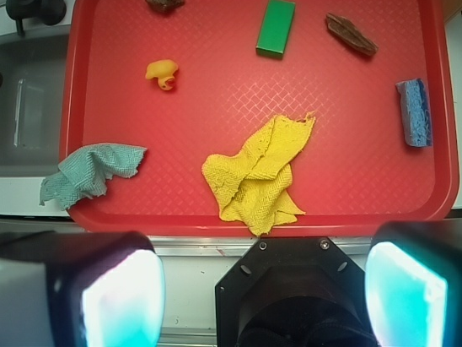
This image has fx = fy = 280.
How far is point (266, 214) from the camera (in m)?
0.263
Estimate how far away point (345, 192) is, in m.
0.283
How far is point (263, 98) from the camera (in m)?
0.297
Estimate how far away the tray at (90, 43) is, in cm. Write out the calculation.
Physical size: about 41.1 cm
Opposite edges: (64, 97), (451, 94)
Size in the image = sqrt((451 - 64)^2 + (97 - 94)^2) = 387 px
Distance from the camera = focal length * physical size / size in the image = 280 * 41.1 / 387 = 29.7 cm
